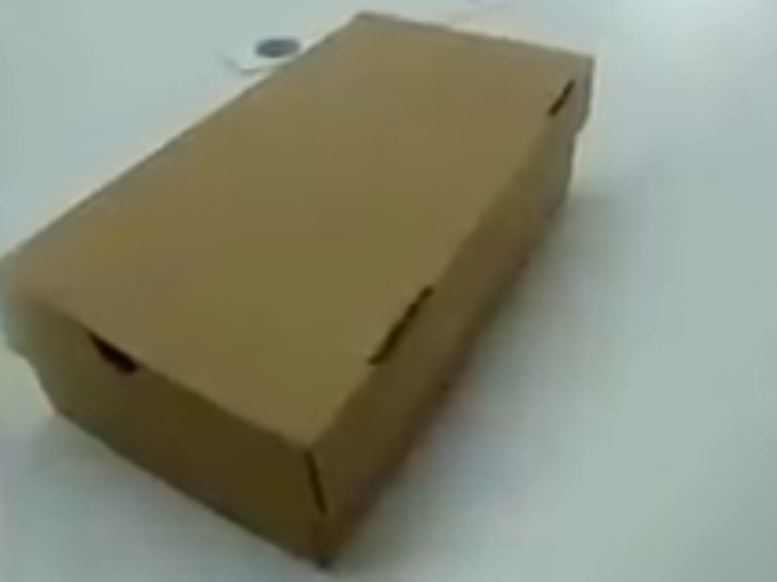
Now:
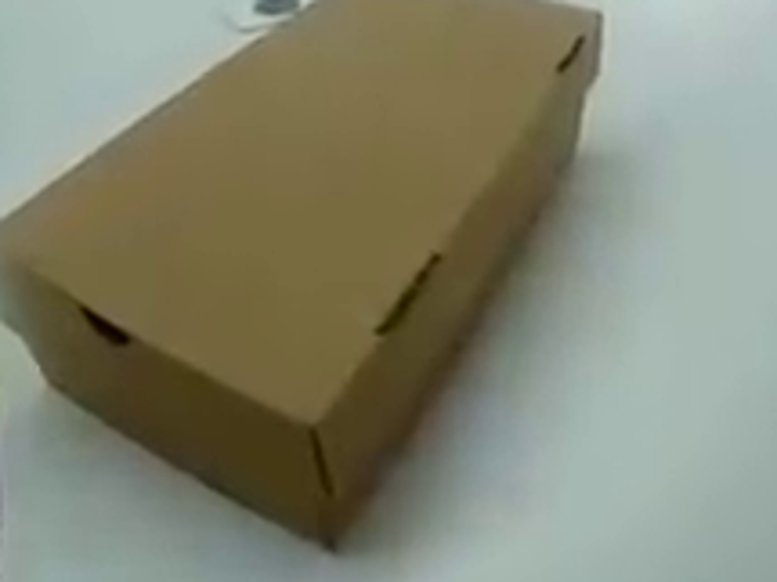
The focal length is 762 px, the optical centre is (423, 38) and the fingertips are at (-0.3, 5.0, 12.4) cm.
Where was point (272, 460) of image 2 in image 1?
[269, 482]
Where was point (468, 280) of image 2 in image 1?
[456, 319]
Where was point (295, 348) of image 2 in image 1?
[291, 376]
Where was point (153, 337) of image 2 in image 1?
[159, 365]
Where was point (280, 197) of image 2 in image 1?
[279, 234]
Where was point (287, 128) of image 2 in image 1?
[286, 169]
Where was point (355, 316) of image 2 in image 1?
[349, 346]
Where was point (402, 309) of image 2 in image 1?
[394, 340]
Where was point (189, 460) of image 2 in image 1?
[190, 483]
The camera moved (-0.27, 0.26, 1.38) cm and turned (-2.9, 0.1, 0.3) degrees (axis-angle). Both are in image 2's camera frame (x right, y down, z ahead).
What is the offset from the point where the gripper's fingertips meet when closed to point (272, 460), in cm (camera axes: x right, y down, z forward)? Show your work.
Match in image 1: (269, 482)
Lens distortion: too large to triangulate
Depth ≈ 20.8 cm
Right of the camera ≈ -4.7 cm
Down from the camera ≈ 13.1 cm
Offset = (right, down, depth) − fingertips = (-4.7, 13.1, 20.8) − (-0.3, 5.0, 12.4) = (-4.4, 8.1, 8.4) cm
Between the fingers? no
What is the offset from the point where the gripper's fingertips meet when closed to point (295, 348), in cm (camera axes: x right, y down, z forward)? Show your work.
Match in image 1: (291, 376)
Lens distortion: too large to triangulate
Depth ≈ 21.2 cm
Right of the camera ≈ -3.8 cm
Down from the camera ≈ 9.2 cm
Offset = (right, down, depth) − fingertips = (-3.8, 9.2, 21.2) − (-0.3, 5.0, 12.4) = (-3.5, 4.2, 8.8) cm
Between the fingers? no
